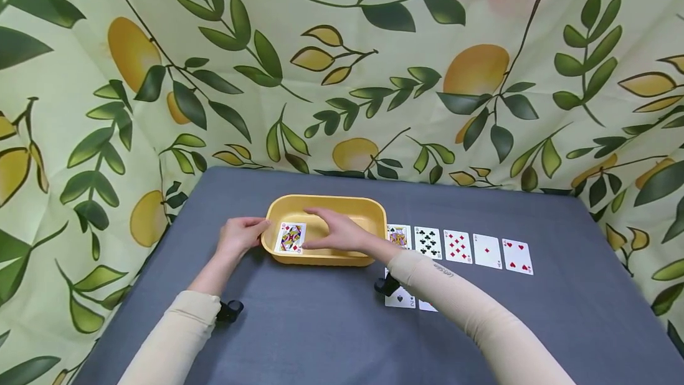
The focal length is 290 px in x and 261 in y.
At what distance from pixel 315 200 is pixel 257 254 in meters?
0.186

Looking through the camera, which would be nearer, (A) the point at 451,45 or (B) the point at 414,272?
(B) the point at 414,272

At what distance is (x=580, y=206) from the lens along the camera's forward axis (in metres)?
0.717

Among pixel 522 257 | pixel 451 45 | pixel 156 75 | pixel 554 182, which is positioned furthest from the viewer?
pixel 554 182

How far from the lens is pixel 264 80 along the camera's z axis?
0.575 m

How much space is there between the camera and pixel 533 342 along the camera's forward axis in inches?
11.65

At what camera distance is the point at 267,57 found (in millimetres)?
533

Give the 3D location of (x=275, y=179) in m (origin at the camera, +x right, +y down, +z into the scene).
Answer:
(-0.172, -0.038, 0.763)

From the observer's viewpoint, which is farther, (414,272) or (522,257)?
(522,257)

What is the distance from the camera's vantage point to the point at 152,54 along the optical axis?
0.519m

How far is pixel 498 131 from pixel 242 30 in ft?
1.776

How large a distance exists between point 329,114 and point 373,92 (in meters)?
0.106

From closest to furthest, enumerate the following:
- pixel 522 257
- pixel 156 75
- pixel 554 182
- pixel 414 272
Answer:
pixel 414 272 → pixel 156 75 → pixel 522 257 → pixel 554 182

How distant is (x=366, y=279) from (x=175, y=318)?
0.330 metres

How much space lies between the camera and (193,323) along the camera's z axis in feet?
1.254

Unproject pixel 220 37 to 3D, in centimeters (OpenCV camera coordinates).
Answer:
(-20.8, -29.5, 50.9)

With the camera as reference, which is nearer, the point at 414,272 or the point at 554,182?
the point at 414,272

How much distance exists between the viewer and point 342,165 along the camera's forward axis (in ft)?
2.402

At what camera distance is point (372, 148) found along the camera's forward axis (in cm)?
67.6

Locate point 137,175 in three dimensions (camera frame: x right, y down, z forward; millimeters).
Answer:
(-344, -31, 500)

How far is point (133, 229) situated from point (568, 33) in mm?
803

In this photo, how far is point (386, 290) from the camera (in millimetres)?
478

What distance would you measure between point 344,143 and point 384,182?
173 mm
